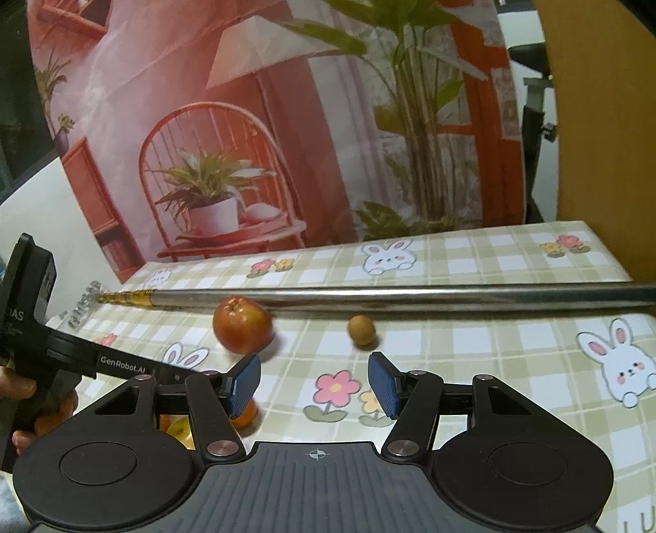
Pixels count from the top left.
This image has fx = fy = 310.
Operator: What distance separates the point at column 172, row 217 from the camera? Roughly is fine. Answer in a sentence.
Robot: The z-distance from the camera to the point at column 172, row 217 is 29in.
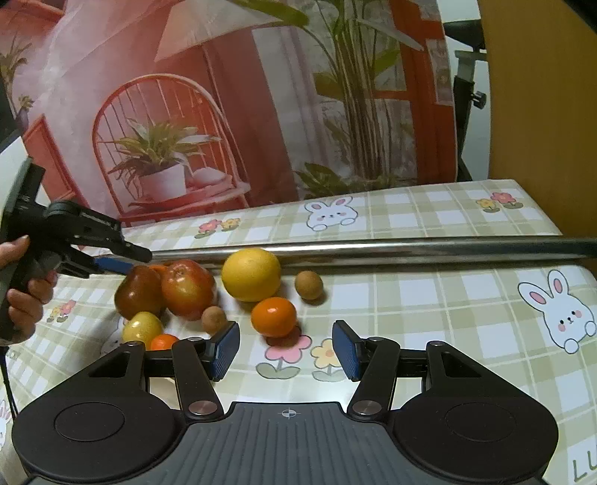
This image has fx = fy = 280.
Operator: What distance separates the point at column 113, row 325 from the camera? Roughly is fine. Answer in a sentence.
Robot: The z-distance from the camera to the point at column 113, row 325 is 12in.
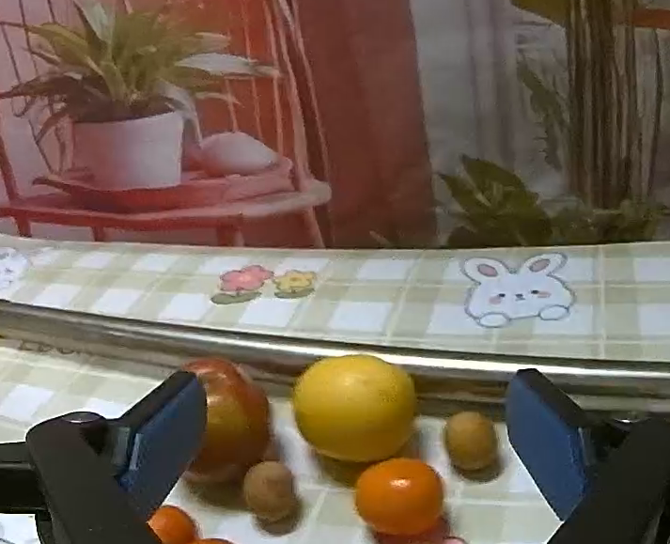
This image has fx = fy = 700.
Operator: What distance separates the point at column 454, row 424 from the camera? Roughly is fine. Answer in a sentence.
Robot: The z-distance from the camera to the point at column 454, row 424 is 13in.
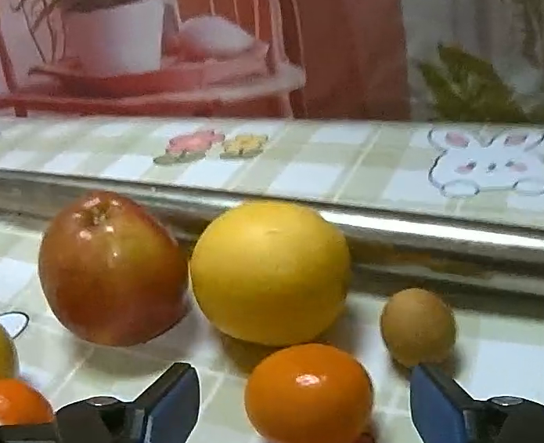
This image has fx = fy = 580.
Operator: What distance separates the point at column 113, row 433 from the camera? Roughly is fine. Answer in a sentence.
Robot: The z-distance from the camera to the point at column 113, row 433 is 4in.
